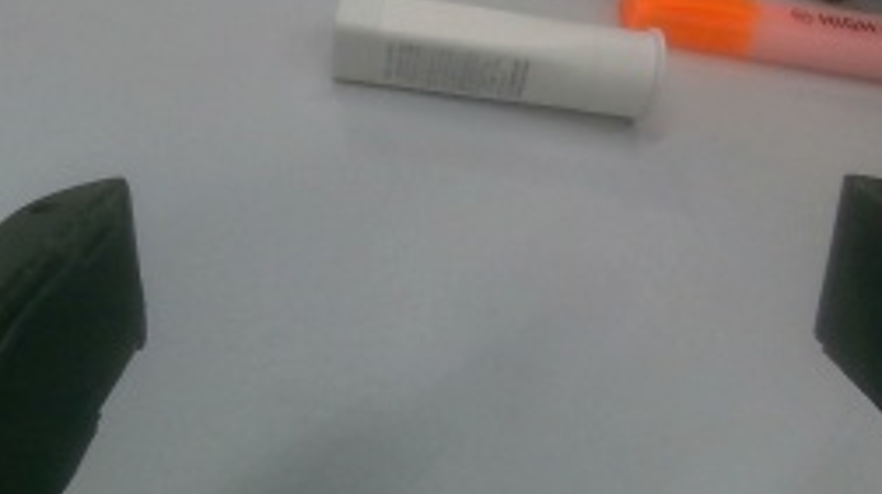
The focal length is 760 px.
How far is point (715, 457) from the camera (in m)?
0.15
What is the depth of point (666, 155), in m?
0.21
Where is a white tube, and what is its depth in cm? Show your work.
Pixel: (425, 47)
Opposite edges: (338, 33), (657, 79)
Span in the image = √((657 − 338)² + (79 − 33)²) = 322 px
Real span ≈ 8.6 cm
Distance from the camera = focal length × real span ÷ span in the image = 760 × 8.6 ÷ 322 = 20.3 cm
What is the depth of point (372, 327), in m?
0.16
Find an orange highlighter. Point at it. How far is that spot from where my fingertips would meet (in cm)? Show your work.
Where the fingertips would meet: at (471, 212), depth ≈ 11.4 cm
Orange highlighter: at (824, 40), depth ≈ 24.5 cm
Ahead = object depth − fingertip depth = 24.5 − 11.4 = 13.1 cm
Right of the fingertips ≈ 12.6 cm
Down from the fingertips ≈ -4.7 cm
Distance = √(ahead² + right² + down²) = √(13.1² + 12.6² + (-4.7)²) = 18.8 cm
